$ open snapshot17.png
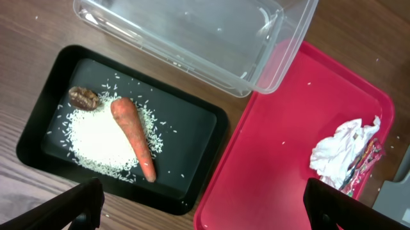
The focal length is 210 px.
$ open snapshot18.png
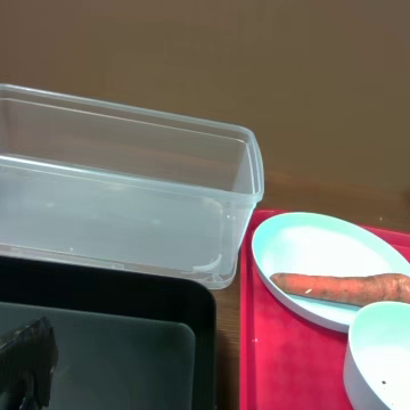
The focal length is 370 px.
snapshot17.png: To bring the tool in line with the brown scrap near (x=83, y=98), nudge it left.
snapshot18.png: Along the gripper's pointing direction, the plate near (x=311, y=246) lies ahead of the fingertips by 0.304 meters.
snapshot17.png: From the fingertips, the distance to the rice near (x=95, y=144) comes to 0.298 meters.
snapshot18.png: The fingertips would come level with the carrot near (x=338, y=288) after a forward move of 0.210 meters.
